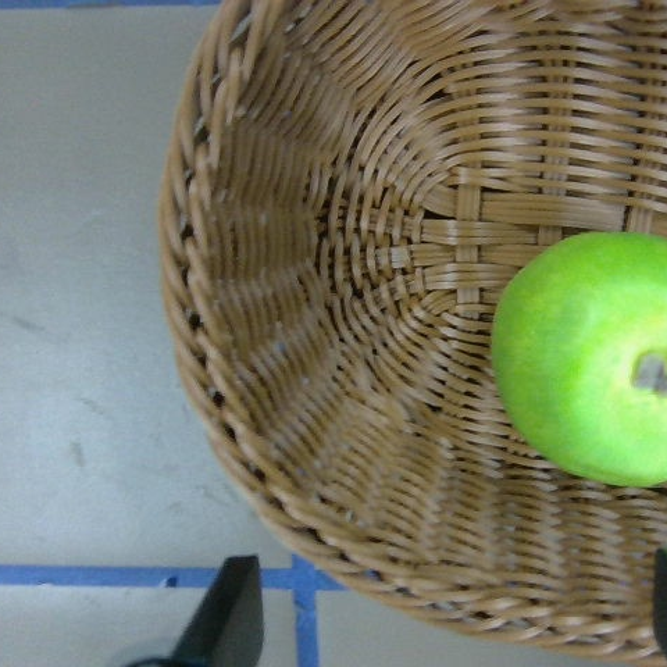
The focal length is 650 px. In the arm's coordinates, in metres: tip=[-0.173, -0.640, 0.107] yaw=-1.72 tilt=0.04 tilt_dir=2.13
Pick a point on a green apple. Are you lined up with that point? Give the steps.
Green apple: at (630, 350)
Going straight down, the gripper lands at: (443, 454)
Gap right in the picture ~ 0.050 m
Gap up in the picture ~ 0.049 m
Picture right, in the arm's axes = (cos(yaw), sin(yaw)) = (cos(-1.72), sin(-1.72)) = (-0.149, -0.989)
Picture up, in the arm's axes = (-sin(yaw), cos(yaw)) = (0.989, -0.149)
Move = gap right * picture right + gap up * picture up = 0.050 * (-0.149, -0.989) + 0.049 * (0.989, -0.149) = (0.041, -0.057) m
Goal = tip + move = (-0.173, -0.640) + (0.041, -0.057) = (-0.132, -0.697) m
Distance to move = sqrt(0.041**2 + (-0.057)**2) = 0.070 m
Lined up (within 0.02 m)? 0.070 >= 0.02, so no
